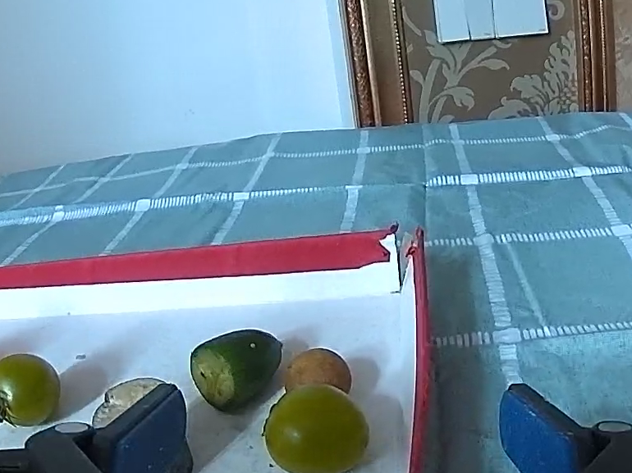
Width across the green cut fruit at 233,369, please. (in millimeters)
Probably around 39 millimeters.

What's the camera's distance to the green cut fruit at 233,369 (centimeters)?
About 24.2 centimeters.

